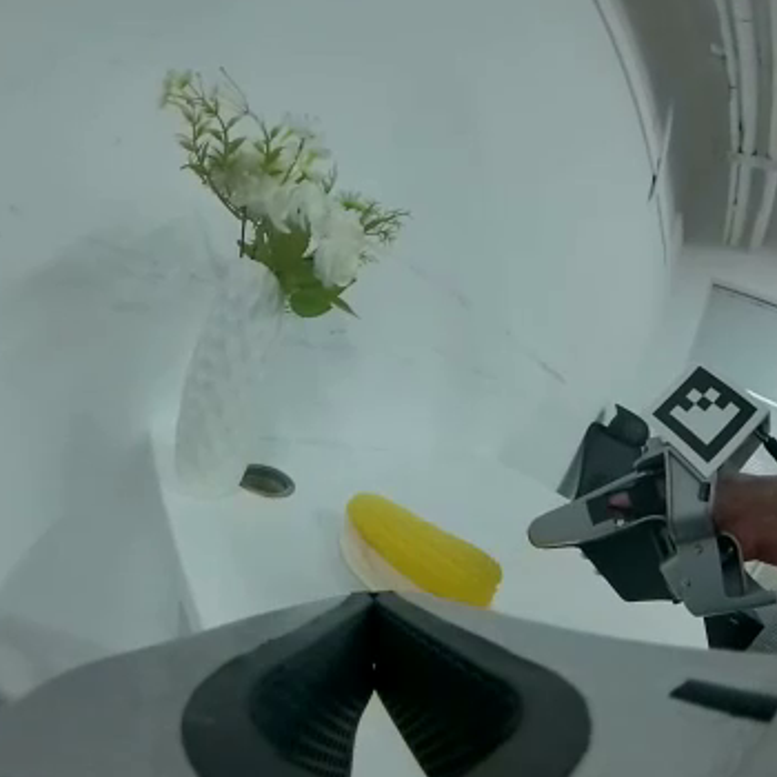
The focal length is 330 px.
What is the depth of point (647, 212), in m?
1.077
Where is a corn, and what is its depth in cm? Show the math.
Location: (422, 547)
Edges: (345, 525), (489, 604)
Size in pixels = √((489 - 345)² + (604 - 525)²) = 164 px
True size ≈ 14.6 cm
Distance from the camera = focal length × true size / size in pixels = 330 × 14.6 / 164 = 29.4 cm
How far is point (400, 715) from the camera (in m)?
0.089
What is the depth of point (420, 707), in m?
0.080
